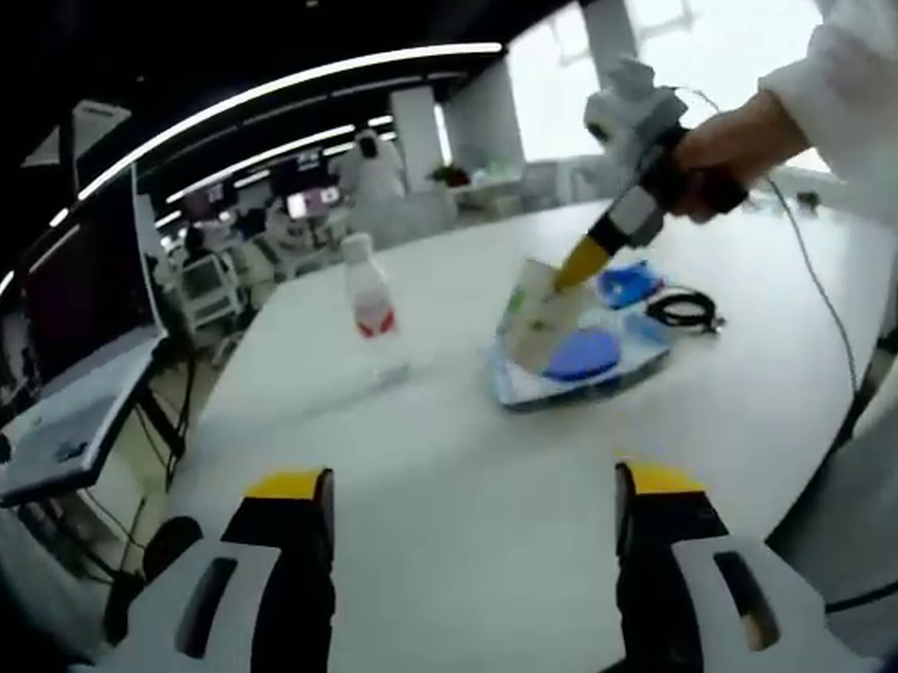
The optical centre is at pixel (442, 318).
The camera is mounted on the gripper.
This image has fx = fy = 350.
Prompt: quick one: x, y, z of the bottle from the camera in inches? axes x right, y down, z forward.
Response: (-4.2, -1.8, 14.6)

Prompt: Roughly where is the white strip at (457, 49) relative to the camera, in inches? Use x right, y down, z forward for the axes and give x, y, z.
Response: (-4.0, -133.8, 132.6)

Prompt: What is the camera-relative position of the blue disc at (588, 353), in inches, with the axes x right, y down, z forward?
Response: (5.4, 1.4, 14.5)

